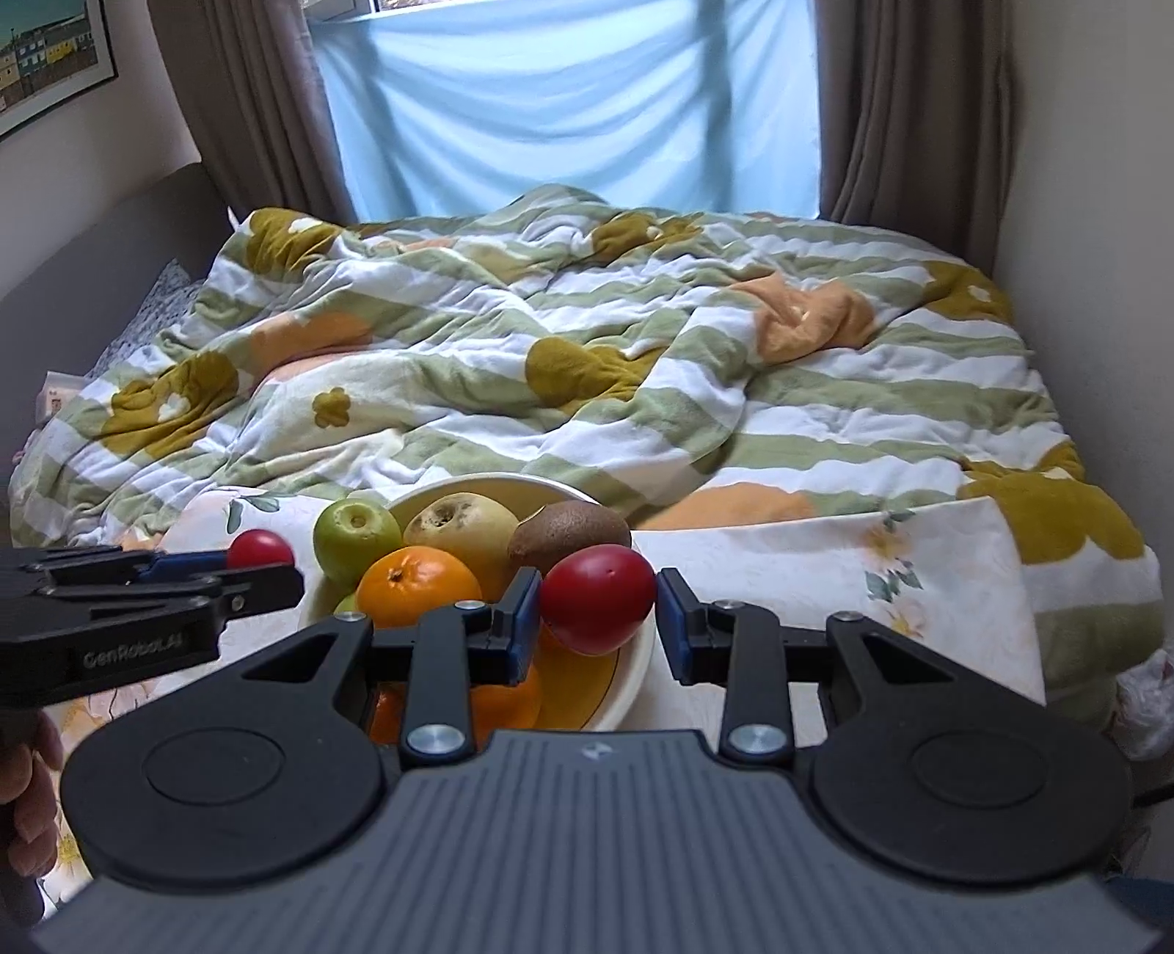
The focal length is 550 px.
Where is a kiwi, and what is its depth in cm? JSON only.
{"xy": [564, 528], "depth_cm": 24.3}
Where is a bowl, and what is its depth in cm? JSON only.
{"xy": [588, 693], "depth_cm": 24.3}
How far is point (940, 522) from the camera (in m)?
0.282
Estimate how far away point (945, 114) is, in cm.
80.0
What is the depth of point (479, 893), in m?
0.035
